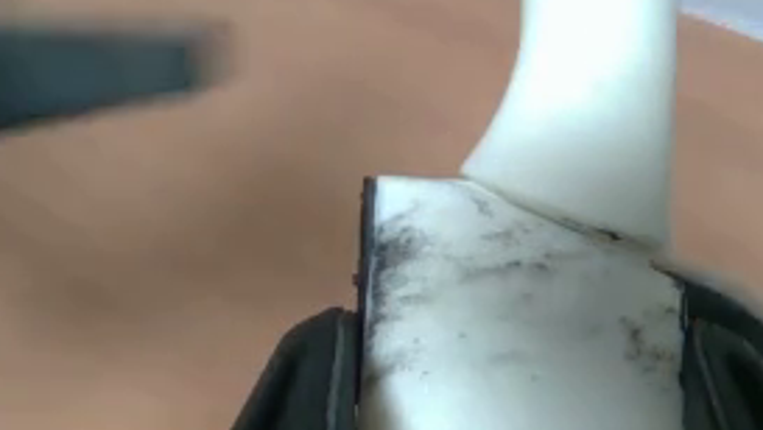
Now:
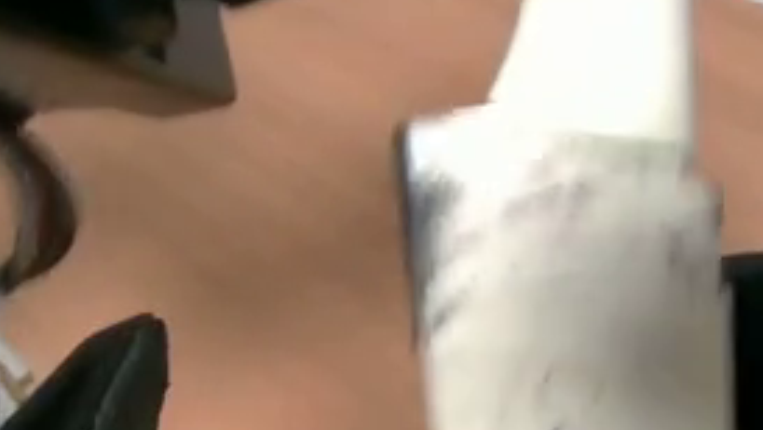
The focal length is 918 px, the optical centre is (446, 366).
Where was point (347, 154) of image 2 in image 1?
[204, 146]
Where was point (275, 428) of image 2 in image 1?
out of view
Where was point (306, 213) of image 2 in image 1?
[173, 216]
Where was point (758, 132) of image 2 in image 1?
hidden
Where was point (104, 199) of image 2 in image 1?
out of view
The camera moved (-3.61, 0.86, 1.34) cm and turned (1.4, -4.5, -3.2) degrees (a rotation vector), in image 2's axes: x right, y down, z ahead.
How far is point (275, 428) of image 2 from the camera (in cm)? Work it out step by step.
Same point in image 1: out of view, so can't triangulate
Estimated depth ≈ 53.0 cm
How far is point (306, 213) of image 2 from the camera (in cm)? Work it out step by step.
Same point in image 1: (173, 216)
Lens distortion: small
Corrected for the turn = (173, 216) rotated by (-1.4, 4.5, 3.2) degrees = (259, 229)
Parallax in x = 259 - 306 = -47 px
Pixels from centre = 259 - 446 = -187 px
Depth = (focal length * move right - pixels from centre * move ahead) / parallax = (918 * (-3.61) - (-187) * 1.34) / (-47) = (-3313.98 - (-250.58)) / (-47) = -3063.4 / (-47) = 65.2 cm
